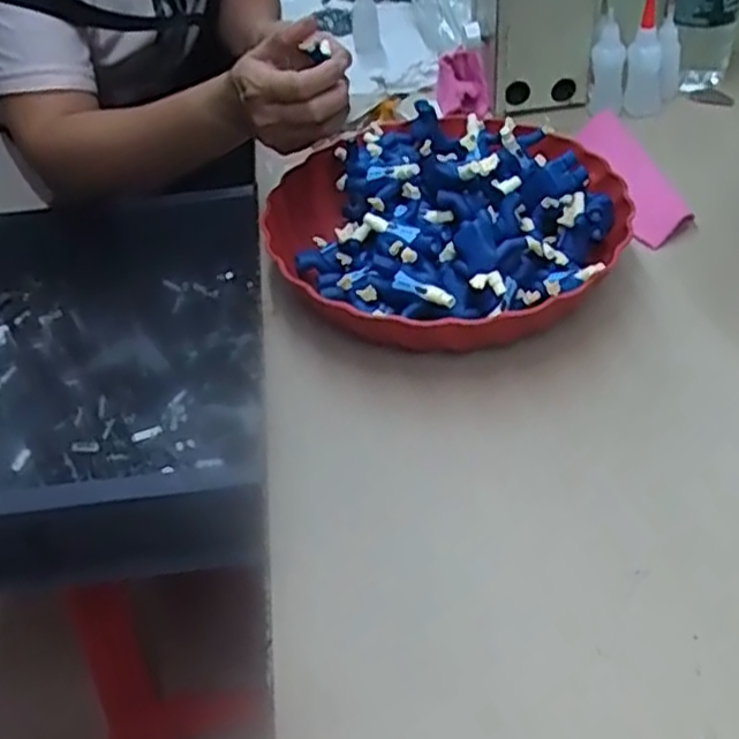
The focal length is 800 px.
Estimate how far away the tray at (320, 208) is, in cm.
56.0
